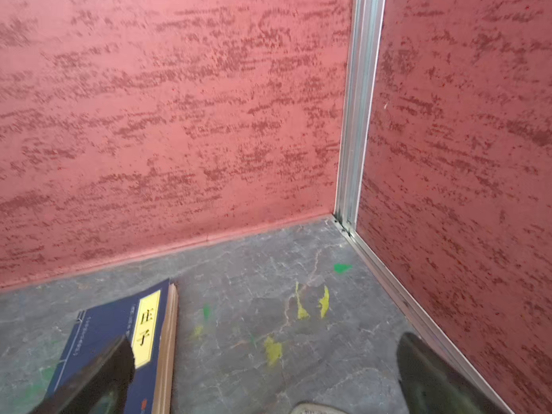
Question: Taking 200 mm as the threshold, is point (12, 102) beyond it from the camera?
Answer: Yes.

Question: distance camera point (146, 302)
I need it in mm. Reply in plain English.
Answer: 354 mm.

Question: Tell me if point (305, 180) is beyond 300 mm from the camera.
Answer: Yes.

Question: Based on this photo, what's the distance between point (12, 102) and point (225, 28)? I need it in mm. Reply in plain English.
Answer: About 281 mm, straight-line.

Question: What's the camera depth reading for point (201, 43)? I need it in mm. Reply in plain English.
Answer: Depth: 350 mm.

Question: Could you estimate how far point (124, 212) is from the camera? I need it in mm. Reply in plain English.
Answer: The camera is 419 mm from point (124, 212).

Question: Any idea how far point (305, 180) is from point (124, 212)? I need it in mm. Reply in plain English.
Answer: 316 mm

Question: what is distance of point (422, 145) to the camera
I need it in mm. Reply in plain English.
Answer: Estimated at 367 mm.

